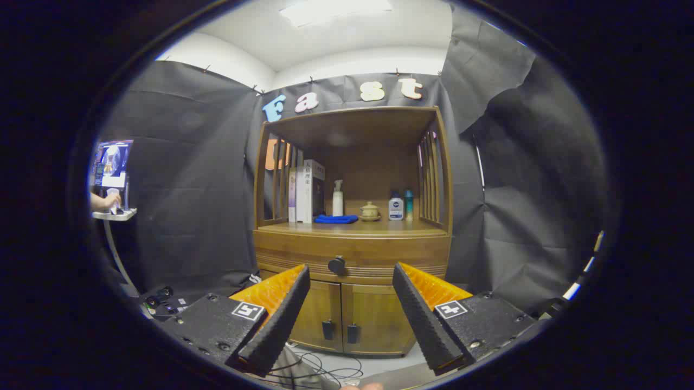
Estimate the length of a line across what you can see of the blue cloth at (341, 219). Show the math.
Actual size ≈ 15.6 cm
Opposite edges: (315, 219), (357, 219)
Size in the image = 357 - 315 = 42 px
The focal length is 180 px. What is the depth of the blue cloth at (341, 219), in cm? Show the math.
Distance from the camera = focal length * actual size / size in the image = 180 * 15.6 / 42 = 66.9 cm
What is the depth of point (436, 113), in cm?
40.2
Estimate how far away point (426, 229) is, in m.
0.460
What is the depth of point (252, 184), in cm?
120.0
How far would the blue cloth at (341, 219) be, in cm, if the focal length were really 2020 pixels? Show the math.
Distance from the camera = focal length * actual size / size in the image = 2020 * 15.6 / 42 = 750.3 cm
